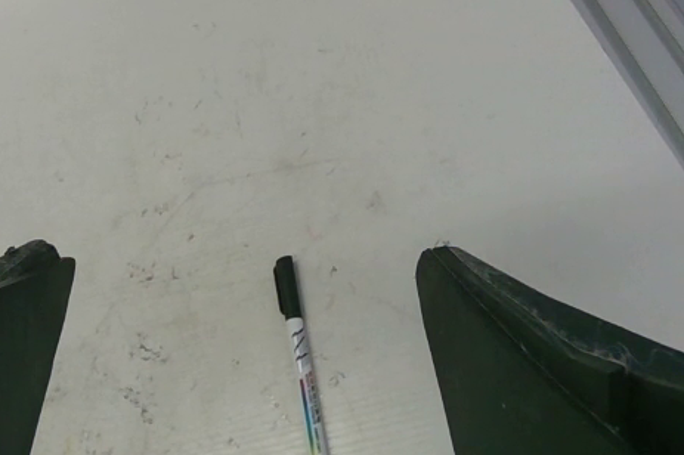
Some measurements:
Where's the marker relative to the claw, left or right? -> right
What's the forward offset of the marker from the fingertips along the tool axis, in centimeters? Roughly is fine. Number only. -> 13
